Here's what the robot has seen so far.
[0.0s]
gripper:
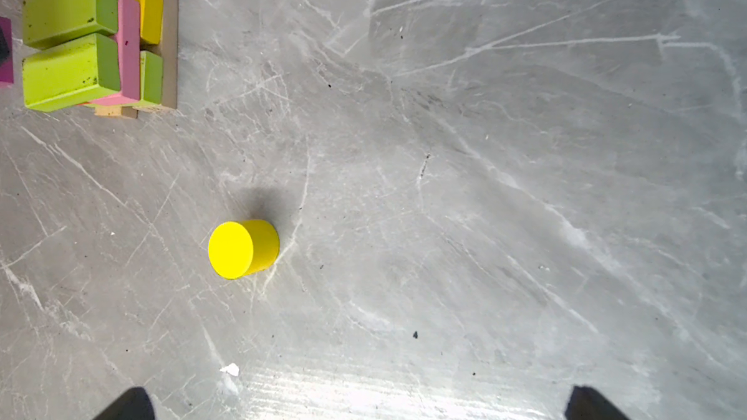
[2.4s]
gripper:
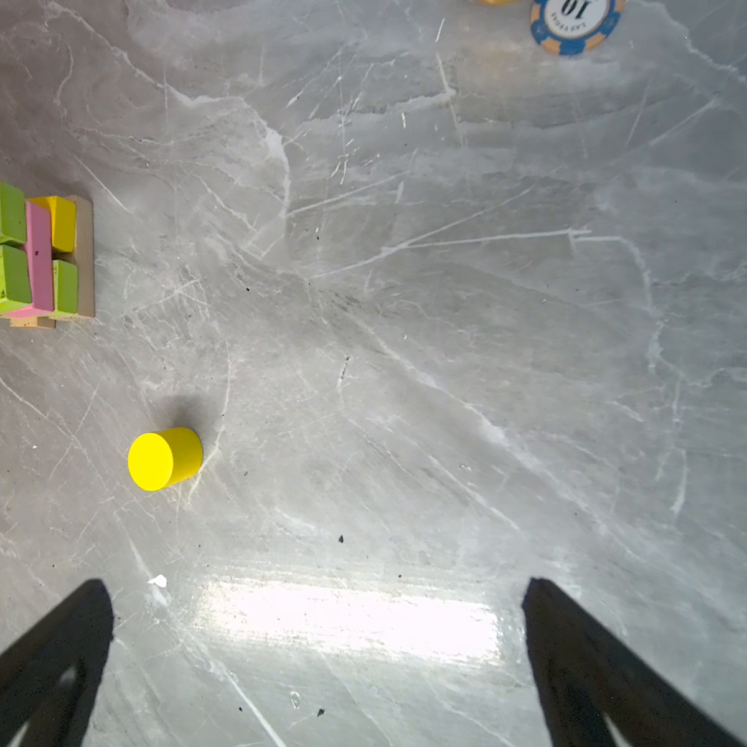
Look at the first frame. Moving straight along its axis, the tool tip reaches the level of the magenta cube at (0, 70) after 5.8 in.
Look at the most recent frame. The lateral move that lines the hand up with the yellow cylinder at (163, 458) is 3.2 in left.
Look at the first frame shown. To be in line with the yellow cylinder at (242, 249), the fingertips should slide 2.5 in left.
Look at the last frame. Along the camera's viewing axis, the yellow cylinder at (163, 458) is 9.0 in out.
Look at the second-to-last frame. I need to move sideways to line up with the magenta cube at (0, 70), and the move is 6.9 in left.
